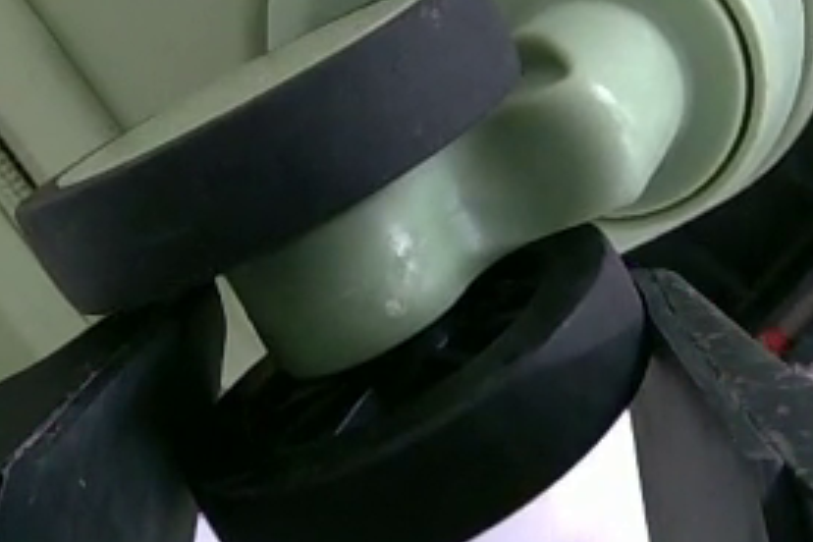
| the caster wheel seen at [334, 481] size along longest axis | 4.9 cm |
